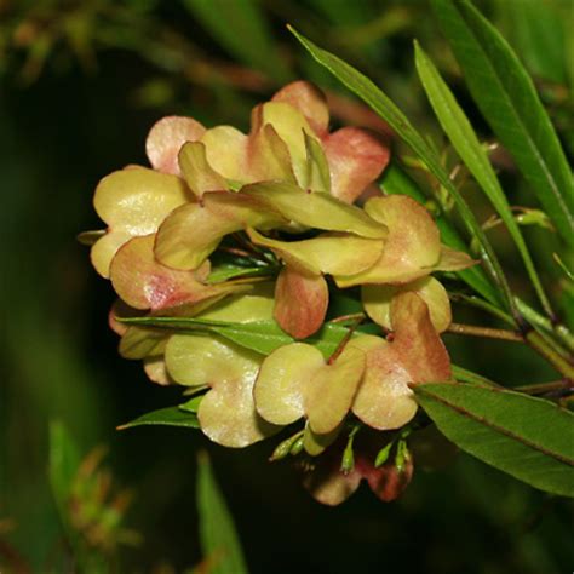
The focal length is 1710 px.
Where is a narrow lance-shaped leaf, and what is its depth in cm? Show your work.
Position in the image: (415, 144)
Edges: (292, 28), (517, 314)
Apparent span = sqrt((517 - 292)**2 + (314 - 28)**2) = 364 px
Physical span ~ 6.7 cm
Distance = focal length * physical span / apparent span = 1710 * 6.7 / 364 = 31.5 cm
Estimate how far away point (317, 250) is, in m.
0.315
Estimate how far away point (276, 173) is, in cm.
32.3
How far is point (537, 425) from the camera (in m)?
0.304
